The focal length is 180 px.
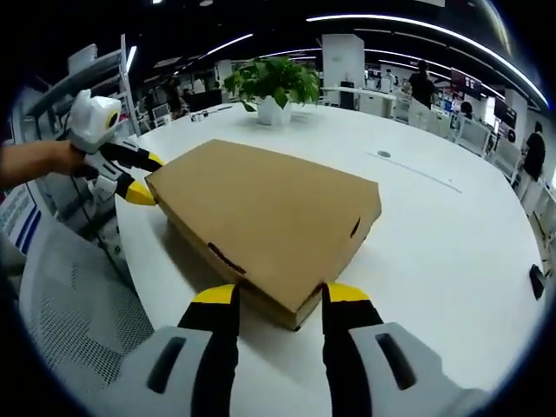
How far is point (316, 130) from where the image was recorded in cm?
60.0

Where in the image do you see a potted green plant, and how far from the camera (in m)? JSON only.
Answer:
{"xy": [274, 82], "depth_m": 0.533}

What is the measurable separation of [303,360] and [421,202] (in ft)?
1.084

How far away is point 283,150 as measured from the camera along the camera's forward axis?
1.554 feet

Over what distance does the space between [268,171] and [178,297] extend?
0.188 metres

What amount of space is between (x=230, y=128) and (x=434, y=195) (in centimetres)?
77.0

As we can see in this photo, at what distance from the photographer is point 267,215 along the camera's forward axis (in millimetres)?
142

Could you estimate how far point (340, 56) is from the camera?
3.807 metres

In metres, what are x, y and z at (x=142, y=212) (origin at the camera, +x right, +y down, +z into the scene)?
(-0.299, 0.016, 0.318)

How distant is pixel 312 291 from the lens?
3.71 inches

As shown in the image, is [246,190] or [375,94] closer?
[246,190]

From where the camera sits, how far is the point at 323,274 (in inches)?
3.98

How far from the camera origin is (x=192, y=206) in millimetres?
158

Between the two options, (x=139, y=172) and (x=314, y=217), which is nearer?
(x=314, y=217)

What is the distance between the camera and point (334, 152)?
0.450 metres

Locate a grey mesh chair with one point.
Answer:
(69,295)

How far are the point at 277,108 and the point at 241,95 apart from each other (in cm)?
15.8

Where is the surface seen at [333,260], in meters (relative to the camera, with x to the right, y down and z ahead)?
(0.034, 0.035, 0.108)

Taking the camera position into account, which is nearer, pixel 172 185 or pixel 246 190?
pixel 246 190
